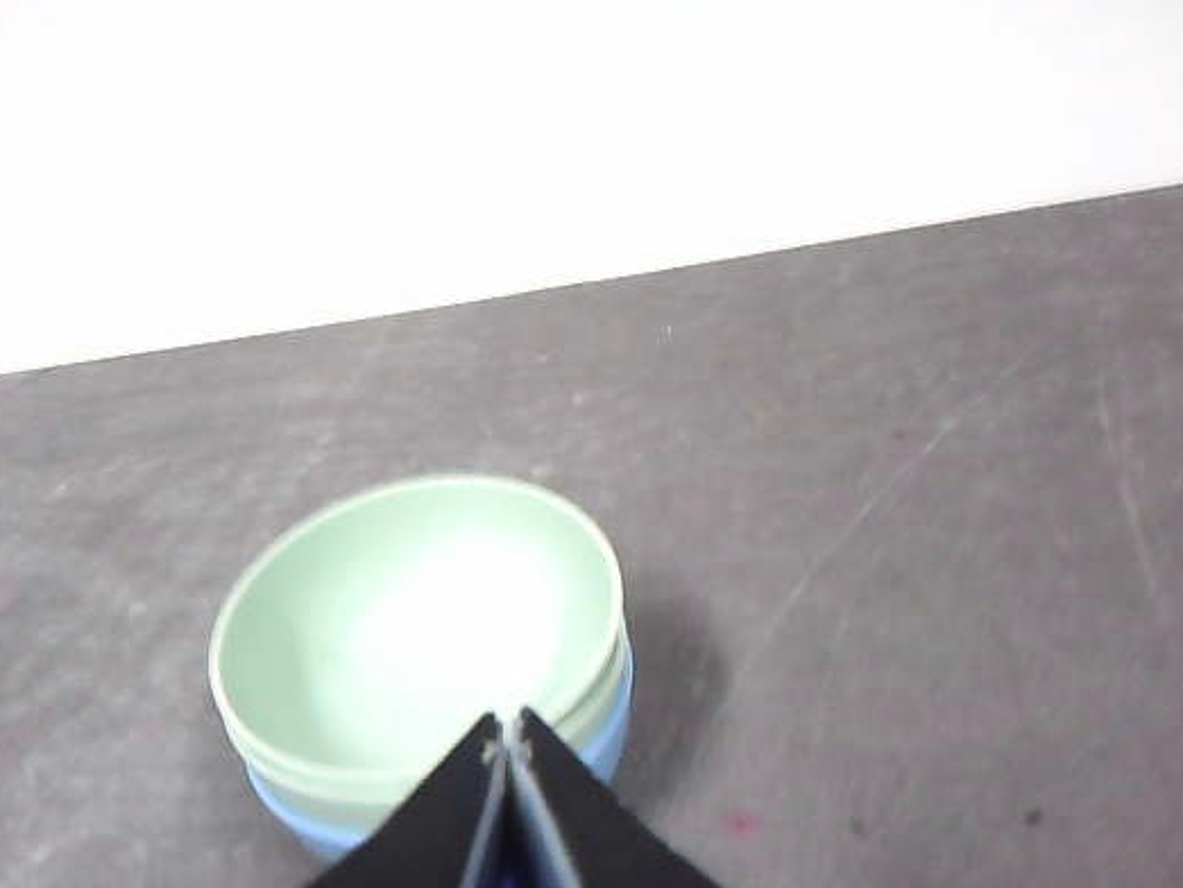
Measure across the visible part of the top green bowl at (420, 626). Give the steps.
Actual span ≈ 13.3 cm
Opposite edges: (219, 702), (608, 547)
Apparent span = √((608 - 219)² + (702 - 547)²) = 419 px
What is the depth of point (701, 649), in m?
0.418
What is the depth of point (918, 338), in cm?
59.1
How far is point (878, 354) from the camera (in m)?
0.587
